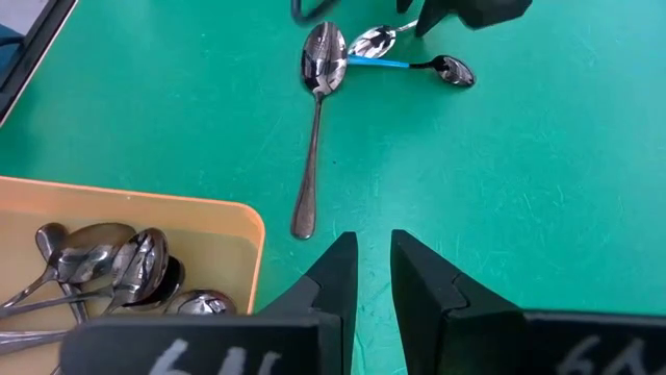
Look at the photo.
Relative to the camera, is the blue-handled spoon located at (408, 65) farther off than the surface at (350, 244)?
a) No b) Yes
b)
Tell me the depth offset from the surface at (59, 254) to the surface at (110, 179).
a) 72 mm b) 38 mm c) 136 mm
b)
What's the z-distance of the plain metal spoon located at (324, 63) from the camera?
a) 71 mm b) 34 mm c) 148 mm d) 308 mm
d)
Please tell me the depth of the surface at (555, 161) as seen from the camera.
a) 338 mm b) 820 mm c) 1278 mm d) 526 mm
a)
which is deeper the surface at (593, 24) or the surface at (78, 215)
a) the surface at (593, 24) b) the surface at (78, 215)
a)
